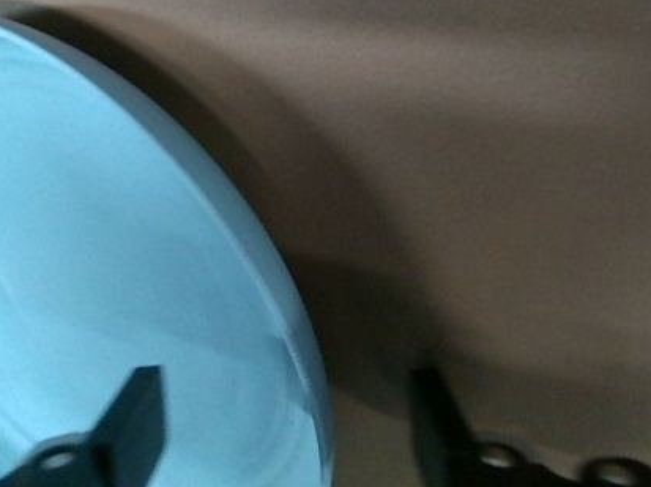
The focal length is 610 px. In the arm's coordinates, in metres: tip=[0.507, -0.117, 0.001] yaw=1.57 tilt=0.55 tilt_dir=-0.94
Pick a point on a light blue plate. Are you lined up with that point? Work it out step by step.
Light blue plate: pixel (32, 240)
Where the gripper would land: (291, 382)
Offset right in the picture: about -0.097 m
Offset up in the picture: about 0.019 m
Picture right, in the arm's axes = (cos(yaw), sin(yaw)) = (cos(1.57), sin(1.57)) = (0.001, 1.000)
Picture up, in the arm's axes = (-sin(yaw), cos(yaw)) = (-1.000, 0.001)
Move = offset right * picture right + offset up * picture up = -0.097 * (0.001, 1.000) + 0.019 * (-1.000, 0.001) = (-0.019, -0.097) m
Target = tip + move = (0.507, -0.117) + (-0.019, -0.097) = (0.488, -0.214) m
Length of the move = sqrt((-0.019)^2 + (-0.097)^2) = 0.099 m
Lined up (within 0.02 m)? 0.099 >= 0.02, so no
